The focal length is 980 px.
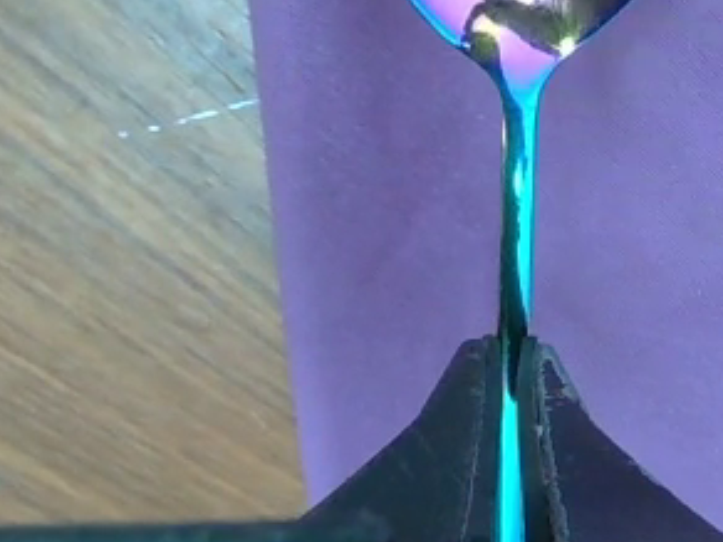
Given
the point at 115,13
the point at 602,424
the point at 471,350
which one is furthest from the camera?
the point at 602,424

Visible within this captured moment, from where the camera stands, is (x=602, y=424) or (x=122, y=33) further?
(x=602, y=424)

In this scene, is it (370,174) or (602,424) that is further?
(602,424)

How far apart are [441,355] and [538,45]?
3.33 inches

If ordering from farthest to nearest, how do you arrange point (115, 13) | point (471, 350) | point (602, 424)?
point (602, 424) → point (115, 13) → point (471, 350)

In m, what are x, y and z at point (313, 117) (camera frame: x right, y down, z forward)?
(-0.008, -0.025, 0.162)

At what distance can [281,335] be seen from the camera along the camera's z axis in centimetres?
18.7

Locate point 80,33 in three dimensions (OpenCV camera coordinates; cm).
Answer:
(-4.3, -3.7, 15.9)

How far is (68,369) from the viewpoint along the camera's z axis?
19.6cm

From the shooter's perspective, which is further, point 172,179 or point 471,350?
point 172,179

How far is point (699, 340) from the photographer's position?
0.587 feet

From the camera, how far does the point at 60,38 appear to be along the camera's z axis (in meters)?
0.16

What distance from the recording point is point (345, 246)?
17.4 centimetres

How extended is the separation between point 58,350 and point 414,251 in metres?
0.07

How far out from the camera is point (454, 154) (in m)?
0.16

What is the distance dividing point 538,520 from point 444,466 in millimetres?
15

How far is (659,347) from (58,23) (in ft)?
0.39

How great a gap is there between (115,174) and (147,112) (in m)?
0.01

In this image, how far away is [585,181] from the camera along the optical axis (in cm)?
16.3

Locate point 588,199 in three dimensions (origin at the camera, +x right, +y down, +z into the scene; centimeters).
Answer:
(3.9, -1.2, 16.5)

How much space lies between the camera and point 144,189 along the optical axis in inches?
6.81

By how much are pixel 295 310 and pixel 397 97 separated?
1.80 inches

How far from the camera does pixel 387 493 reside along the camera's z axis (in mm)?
88
